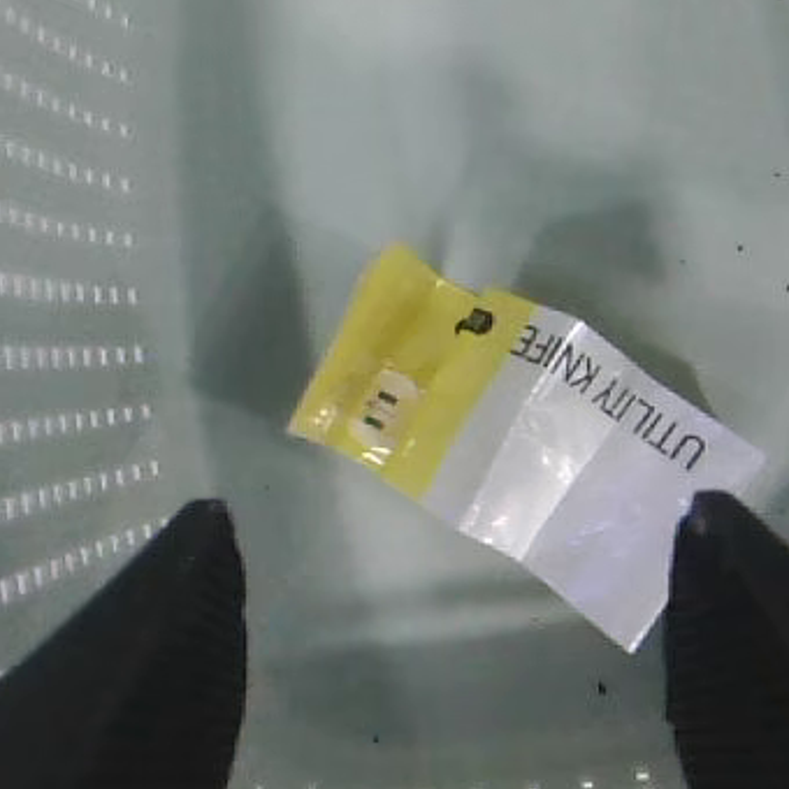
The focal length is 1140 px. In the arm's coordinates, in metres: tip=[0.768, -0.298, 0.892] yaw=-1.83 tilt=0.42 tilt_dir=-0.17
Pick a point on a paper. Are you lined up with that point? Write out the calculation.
Paper: pixel (523, 439)
Going straight down, the gripper lands at: (457, 440)
Offset right in the image ≈ 0.010 m
Offset up in the image ≈ 0.000 m
Image right, in the arm's axes = (cos(yaw), sin(yaw)) = (cos(-1.83), sin(-1.83)) = (-0.256, -0.967)
Image up, in the arm's axes = (-sin(yaw), cos(yaw)) = (0.967, -0.256)
Move = offset right * image right + offset up * image up = 0.010 * (-0.256, -0.967) + 0.000 * (0.967, -0.256) = (-0.003, -0.010) m
Target = tip + move = (0.768, -0.298) + (-0.003, -0.010) = (0.765, -0.308) m
Length of the move = sqrt((-0.003)^2 + (-0.010)^2) = 0.010 m
Lined up (within 0.02 m)? 0.010 < 0.02, so yes
